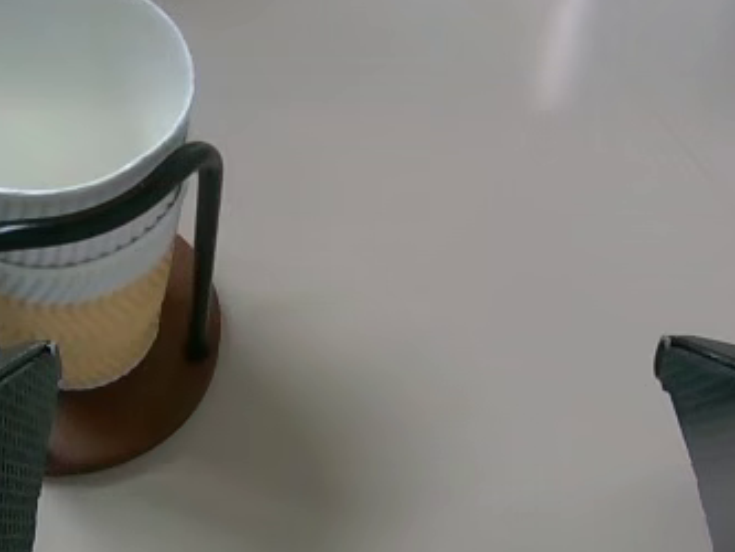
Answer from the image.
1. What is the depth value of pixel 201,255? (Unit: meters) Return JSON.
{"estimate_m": 0.253}
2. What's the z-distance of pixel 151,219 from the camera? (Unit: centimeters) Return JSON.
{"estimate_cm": 20.7}
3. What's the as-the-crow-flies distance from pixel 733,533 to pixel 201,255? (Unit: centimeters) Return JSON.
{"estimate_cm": 18.7}
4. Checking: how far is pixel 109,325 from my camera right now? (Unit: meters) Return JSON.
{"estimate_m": 0.235}
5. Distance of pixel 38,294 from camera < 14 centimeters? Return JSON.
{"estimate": false}
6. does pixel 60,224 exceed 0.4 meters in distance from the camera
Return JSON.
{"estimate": false}
